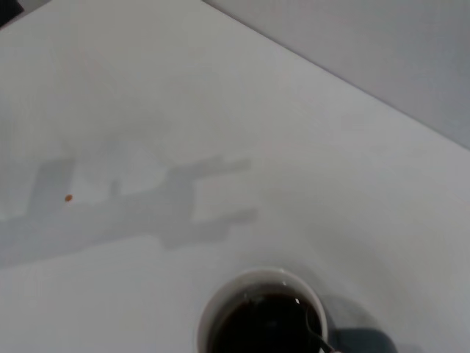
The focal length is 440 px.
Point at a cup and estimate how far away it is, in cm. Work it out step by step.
Position in the image: (220, 312)
Opposite edges: (203, 311), (323, 311)
Span in pixels = 323 - 203 = 120 px
Physical span ≈ 7.4 cm
Distance from the camera = focal length * physical span / span in pixels = 440 * 7.4 / 120 = 27.1 cm
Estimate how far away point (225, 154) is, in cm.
46.1
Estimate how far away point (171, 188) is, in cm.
45.0
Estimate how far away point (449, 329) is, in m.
0.319
